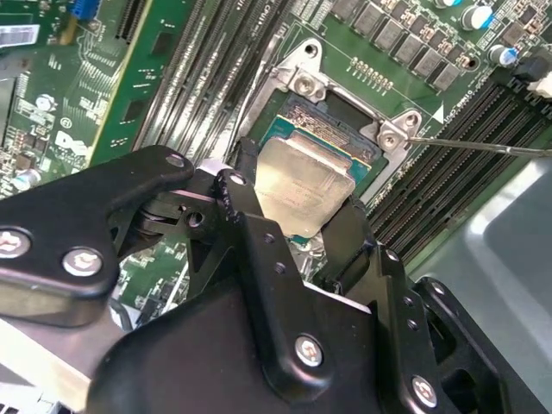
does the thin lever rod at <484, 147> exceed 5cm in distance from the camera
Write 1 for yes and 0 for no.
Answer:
1
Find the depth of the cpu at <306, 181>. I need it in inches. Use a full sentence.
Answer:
The depth of the cpu at <306, 181> is 5.6in.
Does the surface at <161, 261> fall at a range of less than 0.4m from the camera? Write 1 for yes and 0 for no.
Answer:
1
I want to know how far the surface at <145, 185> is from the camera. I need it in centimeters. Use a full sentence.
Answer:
Along the camera's viewing axis, the surface at <145, 185> is 8.8cm out.
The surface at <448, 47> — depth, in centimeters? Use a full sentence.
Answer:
In this image, the depth of the surface at <448, 47> is roughly 14.1cm.
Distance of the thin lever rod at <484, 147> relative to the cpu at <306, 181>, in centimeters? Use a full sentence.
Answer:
A straight line from the cpu at <306, 181> to the thin lever rod at <484, 147> would be 6.5cm long.
